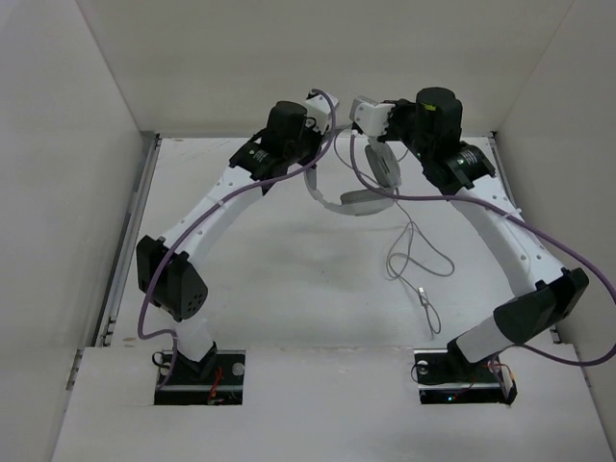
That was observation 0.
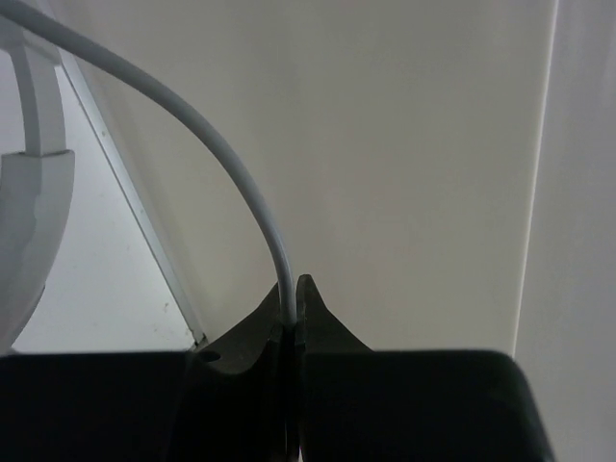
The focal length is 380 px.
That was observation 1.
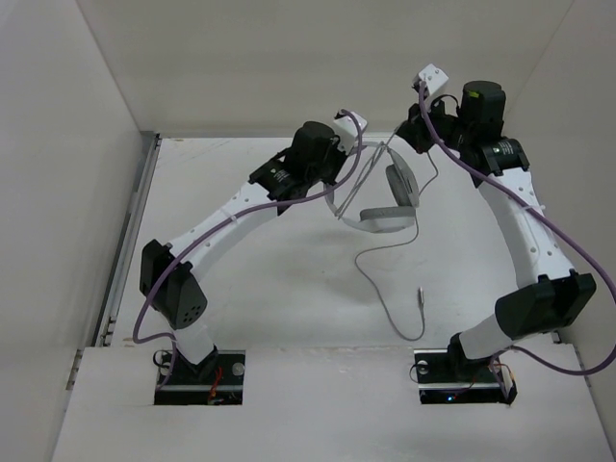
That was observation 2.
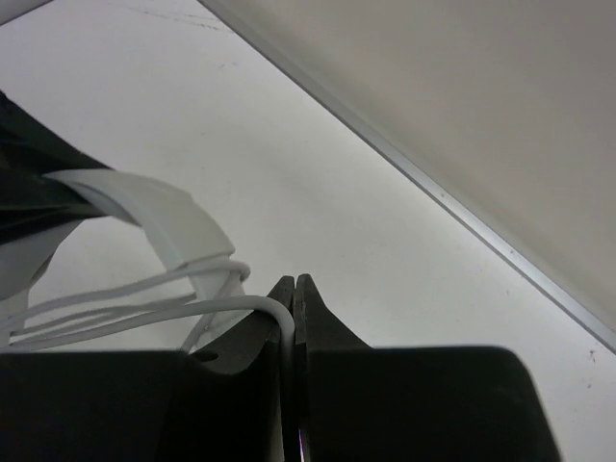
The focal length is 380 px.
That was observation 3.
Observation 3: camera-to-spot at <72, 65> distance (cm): 59.4
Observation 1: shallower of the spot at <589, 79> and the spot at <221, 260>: spot at <589, 79>
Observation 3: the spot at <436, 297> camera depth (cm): 51.0
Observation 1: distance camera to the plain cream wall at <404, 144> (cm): 42.9
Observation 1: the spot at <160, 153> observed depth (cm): 55.5
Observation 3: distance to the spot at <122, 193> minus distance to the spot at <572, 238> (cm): -30.6
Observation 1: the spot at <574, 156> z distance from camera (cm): 39.1
